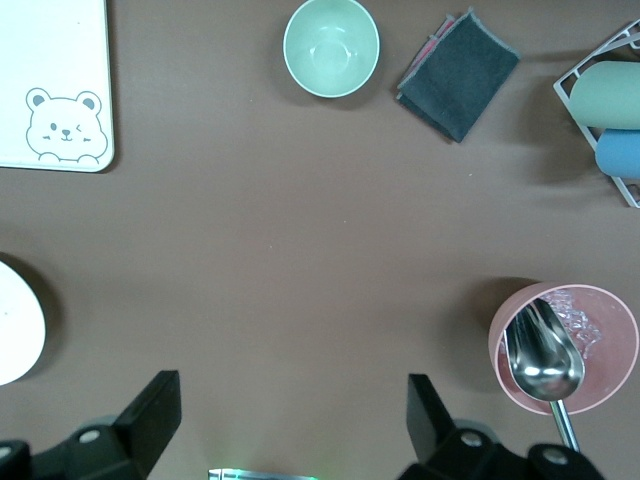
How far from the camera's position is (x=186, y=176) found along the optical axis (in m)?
0.565

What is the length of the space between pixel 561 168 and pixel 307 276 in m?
0.408

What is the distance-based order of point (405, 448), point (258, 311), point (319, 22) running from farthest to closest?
point (405, 448) > point (258, 311) > point (319, 22)

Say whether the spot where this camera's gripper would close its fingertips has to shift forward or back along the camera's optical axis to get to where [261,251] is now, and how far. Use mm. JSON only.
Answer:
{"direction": "forward", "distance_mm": 425}

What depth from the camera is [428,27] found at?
522mm

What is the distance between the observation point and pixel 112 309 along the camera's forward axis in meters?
0.610

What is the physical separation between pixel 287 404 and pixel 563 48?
67.5 centimetres

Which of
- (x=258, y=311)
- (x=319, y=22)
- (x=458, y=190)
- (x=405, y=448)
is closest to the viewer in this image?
(x=319, y=22)

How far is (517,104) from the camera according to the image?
543 millimetres

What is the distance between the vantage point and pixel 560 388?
533 mm

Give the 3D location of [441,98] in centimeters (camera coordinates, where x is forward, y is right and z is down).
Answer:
(52.3, 16.1, -19.4)

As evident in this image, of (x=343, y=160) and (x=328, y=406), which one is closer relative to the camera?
(x=343, y=160)

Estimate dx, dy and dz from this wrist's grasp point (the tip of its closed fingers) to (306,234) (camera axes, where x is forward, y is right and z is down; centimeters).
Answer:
(41.9, -1.3, -7.0)

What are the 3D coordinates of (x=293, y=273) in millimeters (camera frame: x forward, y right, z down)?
(596, -44, 49)

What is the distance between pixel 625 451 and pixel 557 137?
55.5 centimetres

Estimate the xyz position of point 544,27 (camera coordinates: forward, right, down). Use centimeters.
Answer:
(52.1, 30.2, -29.1)

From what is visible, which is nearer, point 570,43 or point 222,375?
point 570,43

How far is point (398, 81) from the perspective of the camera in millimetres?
537

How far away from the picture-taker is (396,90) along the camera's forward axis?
1.769 feet

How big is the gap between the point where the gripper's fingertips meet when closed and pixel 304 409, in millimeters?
533

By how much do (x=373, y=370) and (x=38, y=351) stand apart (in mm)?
523

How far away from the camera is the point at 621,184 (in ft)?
1.835

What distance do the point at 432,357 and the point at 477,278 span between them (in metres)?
0.148

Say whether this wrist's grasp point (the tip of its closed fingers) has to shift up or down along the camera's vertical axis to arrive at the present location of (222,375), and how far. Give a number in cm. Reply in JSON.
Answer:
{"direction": "down", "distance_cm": 16.0}

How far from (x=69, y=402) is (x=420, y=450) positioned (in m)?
0.723

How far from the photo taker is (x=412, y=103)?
1.725 feet

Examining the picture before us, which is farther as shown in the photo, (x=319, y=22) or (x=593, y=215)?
(x=593, y=215)
